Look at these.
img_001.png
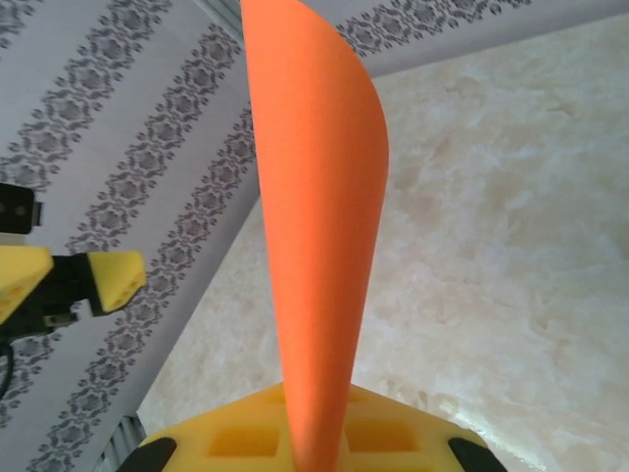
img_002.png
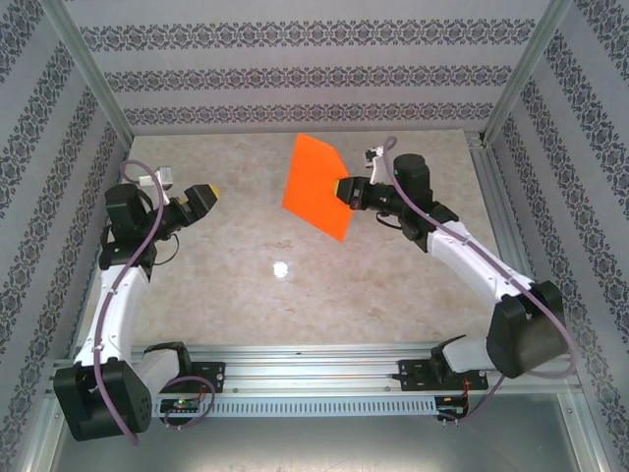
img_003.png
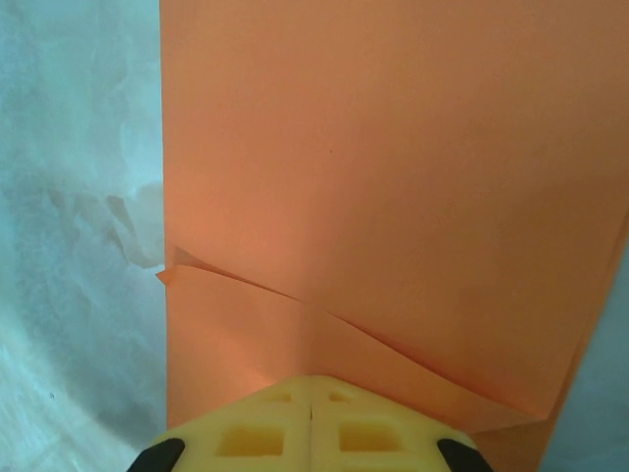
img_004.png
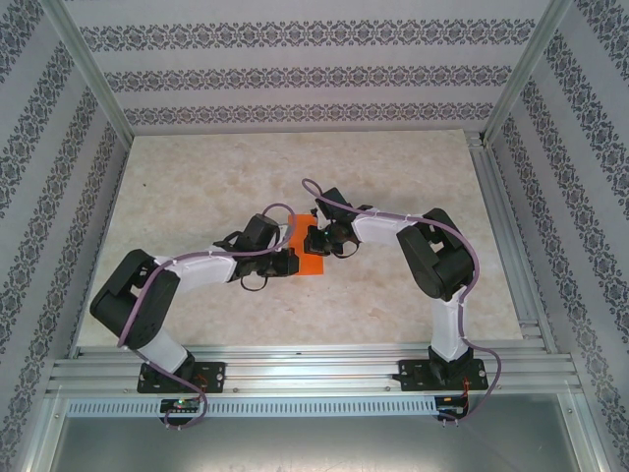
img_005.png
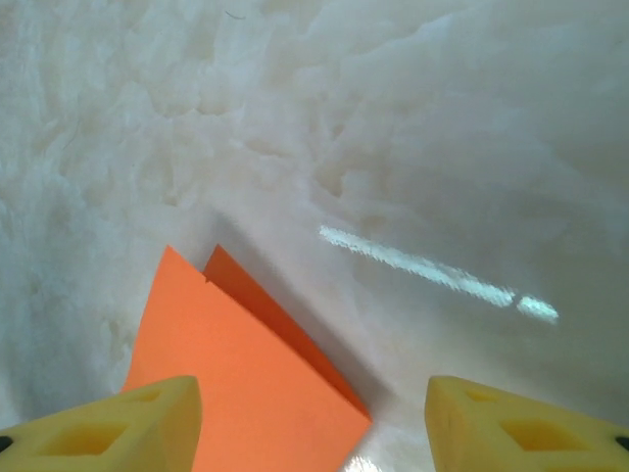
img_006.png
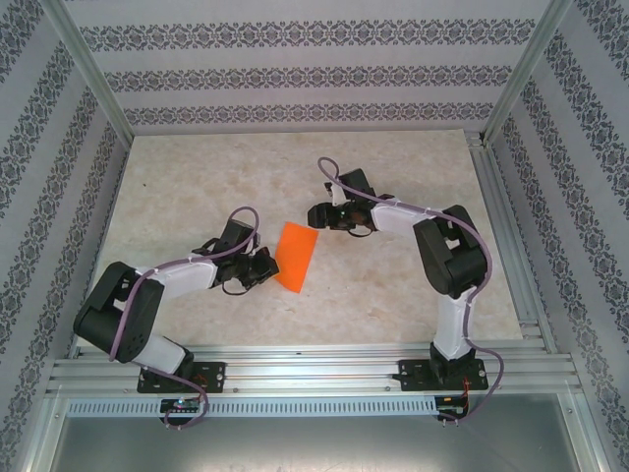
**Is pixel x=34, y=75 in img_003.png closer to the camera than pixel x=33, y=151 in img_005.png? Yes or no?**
yes

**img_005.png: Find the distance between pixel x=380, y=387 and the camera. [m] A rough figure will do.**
approx. 0.13 meters

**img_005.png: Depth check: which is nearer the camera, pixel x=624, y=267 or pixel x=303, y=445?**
pixel x=624, y=267

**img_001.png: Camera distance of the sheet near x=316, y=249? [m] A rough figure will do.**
approx. 0.06 meters

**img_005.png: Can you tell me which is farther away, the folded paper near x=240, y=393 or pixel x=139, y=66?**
pixel x=139, y=66

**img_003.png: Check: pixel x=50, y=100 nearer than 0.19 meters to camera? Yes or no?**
yes

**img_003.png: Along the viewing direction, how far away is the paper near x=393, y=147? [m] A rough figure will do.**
approx. 0.07 meters

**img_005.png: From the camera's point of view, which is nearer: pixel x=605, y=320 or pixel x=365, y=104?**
pixel x=605, y=320

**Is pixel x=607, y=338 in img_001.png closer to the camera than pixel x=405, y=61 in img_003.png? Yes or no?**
no

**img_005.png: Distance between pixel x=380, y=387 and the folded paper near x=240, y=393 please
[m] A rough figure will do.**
approx. 0.05 meters

